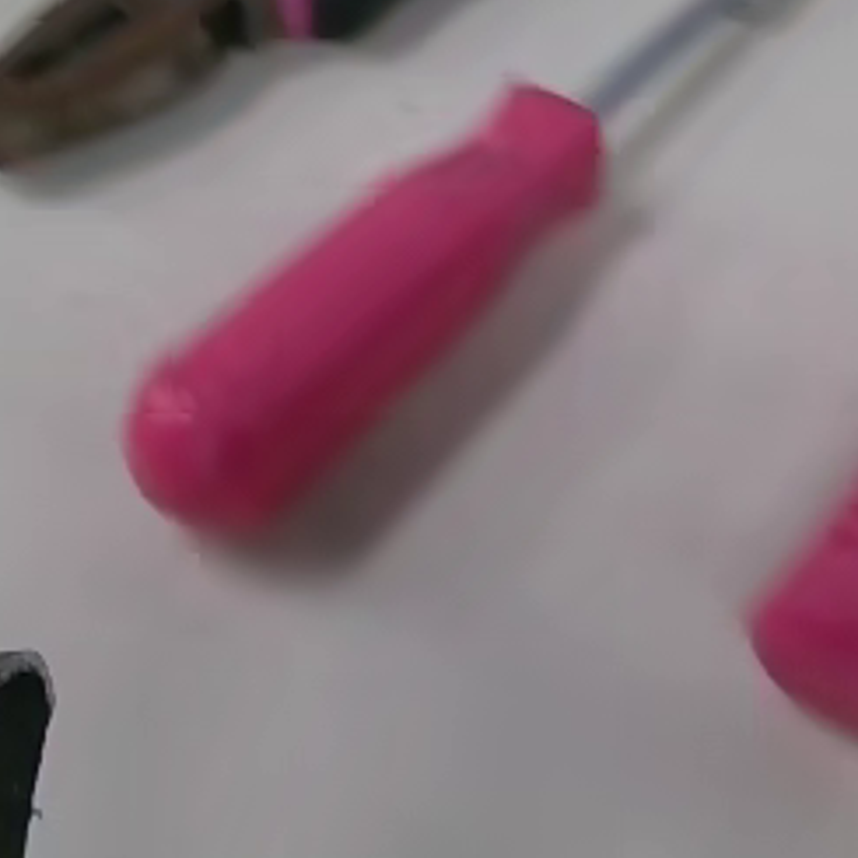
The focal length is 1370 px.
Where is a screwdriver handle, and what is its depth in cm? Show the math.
Position in the image: (267, 397)
Edge pixels: (313, 243), (425, 369)
Apparent span = sqrt((425 - 313)^2 + (369 - 243)^2) = 169 px
Real span ≈ 2.2 cm
Depth = focal length * real span / apparent span = 1370 * 2.2 / 169 = 17.8 cm
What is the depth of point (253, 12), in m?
0.224
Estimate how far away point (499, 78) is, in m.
0.219
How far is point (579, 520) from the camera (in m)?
0.168
